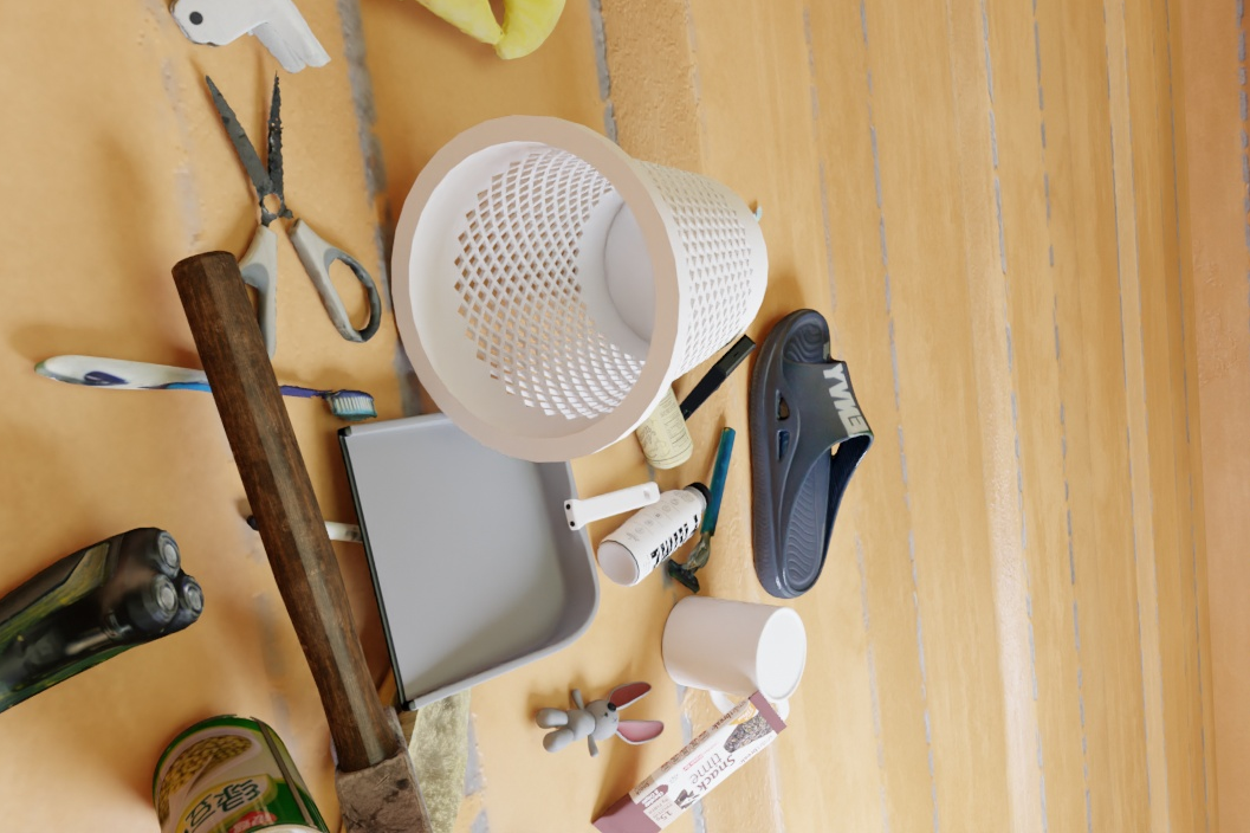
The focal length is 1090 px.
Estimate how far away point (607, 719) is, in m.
0.771
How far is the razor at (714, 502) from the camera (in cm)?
90.4
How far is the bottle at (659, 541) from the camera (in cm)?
83.6
